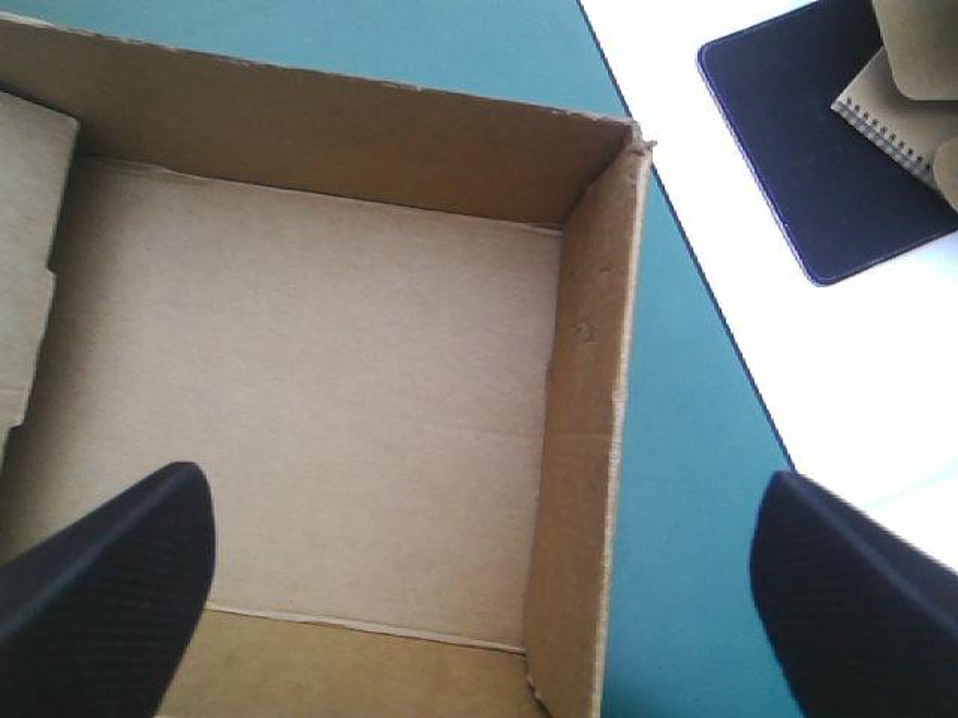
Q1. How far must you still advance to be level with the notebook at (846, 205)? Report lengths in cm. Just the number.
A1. 26.5

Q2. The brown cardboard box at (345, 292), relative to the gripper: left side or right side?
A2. left

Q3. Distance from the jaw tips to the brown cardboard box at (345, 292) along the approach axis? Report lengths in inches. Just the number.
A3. 8.8

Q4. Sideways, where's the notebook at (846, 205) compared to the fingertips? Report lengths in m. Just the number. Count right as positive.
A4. 0.181

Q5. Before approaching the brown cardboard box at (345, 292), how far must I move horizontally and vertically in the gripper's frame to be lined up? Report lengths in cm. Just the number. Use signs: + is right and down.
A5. (-6.3, 3.4)

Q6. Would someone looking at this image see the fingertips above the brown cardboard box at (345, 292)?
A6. no

